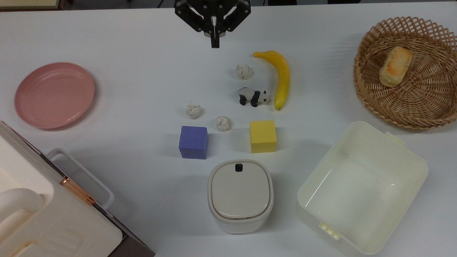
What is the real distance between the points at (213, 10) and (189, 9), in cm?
4.1
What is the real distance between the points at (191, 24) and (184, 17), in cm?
2.0
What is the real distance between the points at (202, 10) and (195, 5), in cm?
1.5
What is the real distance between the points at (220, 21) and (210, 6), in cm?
3.0
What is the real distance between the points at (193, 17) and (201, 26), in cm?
2.1
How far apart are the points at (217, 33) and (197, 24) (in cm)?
4.1
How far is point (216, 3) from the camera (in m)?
0.584
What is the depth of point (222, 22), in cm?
61.3
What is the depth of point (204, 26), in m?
0.631
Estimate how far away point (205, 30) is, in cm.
63.3
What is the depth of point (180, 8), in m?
0.589
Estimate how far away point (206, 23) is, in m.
0.612
